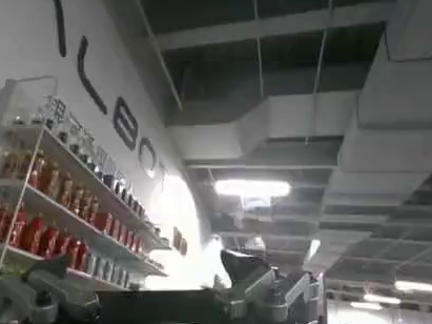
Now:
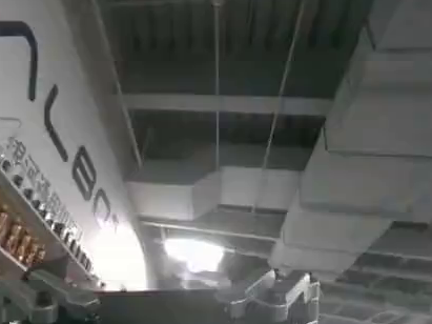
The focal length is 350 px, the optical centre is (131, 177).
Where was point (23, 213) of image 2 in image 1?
[73, 168]
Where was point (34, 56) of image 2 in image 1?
[59, 10]
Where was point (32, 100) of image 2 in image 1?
[63, 55]
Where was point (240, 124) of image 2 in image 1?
[284, 48]
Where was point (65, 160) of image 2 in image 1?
[105, 112]
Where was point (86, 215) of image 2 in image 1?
[133, 164]
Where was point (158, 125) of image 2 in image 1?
[195, 63]
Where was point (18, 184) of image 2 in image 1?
[64, 141]
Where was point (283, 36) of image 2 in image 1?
out of view
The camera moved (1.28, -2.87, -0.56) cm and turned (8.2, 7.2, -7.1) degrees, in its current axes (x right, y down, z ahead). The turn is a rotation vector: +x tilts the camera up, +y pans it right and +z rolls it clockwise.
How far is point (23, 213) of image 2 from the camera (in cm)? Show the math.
In image 1: (73, 168)
Lens distortion: small
Corrected for the turn = (73, 168) rotated by (-8.2, -7.2, 7.1) degrees = (25, 209)
Parallax in y = 209 - 213 = -4 px, too small to triangulate
Estimated depth ≈ 221.9 cm
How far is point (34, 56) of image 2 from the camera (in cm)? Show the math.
In image 1: (59, 10)
Lens distortion: small
Corrected for the turn = (59, 10) rotated by (-8.2, -7.2, 7.1) degrees = (35, 54)
Parallax in y = 54 - 56 = -2 px, too small to triangulate
Estimated depth ≈ 281.8 cm
